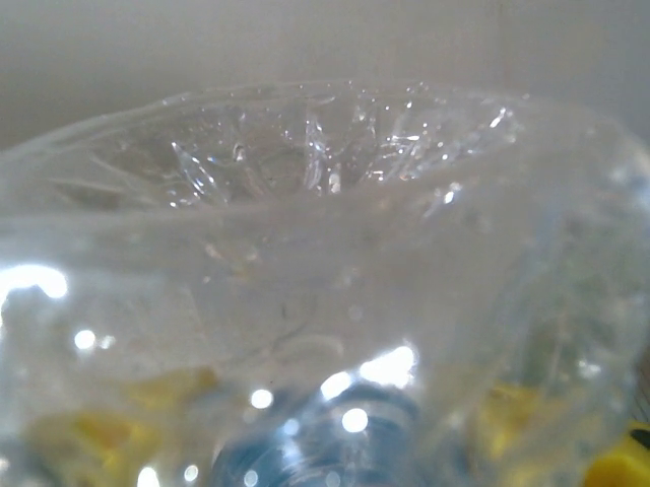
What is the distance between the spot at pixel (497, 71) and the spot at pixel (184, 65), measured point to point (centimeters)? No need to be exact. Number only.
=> 13
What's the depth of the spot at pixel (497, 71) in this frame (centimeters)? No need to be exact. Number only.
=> 18
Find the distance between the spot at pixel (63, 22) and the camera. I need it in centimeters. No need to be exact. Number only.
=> 11
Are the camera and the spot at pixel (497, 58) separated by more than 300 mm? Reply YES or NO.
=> NO
